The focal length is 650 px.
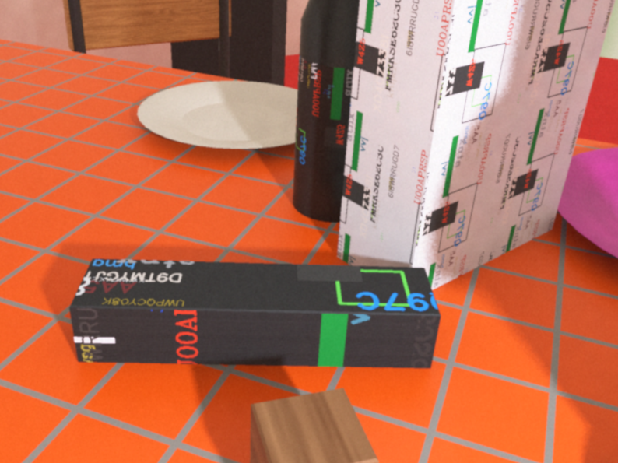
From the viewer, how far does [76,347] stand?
1.095 feet

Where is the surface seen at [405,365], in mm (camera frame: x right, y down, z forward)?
(51, 71, 347)

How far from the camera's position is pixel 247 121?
0.641m

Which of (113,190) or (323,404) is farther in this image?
(113,190)

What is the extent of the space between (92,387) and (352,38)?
0.846 feet

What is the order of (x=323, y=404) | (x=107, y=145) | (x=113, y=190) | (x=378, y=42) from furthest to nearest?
(x=107, y=145)
(x=113, y=190)
(x=378, y=42)
(x=323, y=404)

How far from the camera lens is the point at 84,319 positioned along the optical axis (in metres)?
0.325

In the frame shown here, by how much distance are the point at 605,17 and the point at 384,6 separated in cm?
15.8

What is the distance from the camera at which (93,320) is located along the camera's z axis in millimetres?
325

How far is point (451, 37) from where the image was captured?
32.0 centimetres

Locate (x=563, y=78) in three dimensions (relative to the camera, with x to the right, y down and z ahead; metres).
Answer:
(0.158, -0.095, 0.407)

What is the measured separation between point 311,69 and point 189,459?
0.259 m

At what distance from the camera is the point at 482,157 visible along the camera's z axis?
1.262 feet

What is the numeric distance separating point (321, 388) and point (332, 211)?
174 mm

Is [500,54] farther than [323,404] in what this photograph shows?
Yes

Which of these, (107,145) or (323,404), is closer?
(323,404)

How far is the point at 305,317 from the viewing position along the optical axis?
0.329 m

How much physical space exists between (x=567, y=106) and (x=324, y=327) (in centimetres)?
22.6

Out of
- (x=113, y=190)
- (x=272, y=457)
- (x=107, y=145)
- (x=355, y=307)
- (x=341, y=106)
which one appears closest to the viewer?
(x=272, y=457)

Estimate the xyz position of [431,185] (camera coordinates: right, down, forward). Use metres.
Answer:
(0.068, -0.025, 0.363)

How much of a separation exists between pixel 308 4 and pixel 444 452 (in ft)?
0.944

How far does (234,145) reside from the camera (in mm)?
565

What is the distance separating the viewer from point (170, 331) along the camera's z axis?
1.085 feet
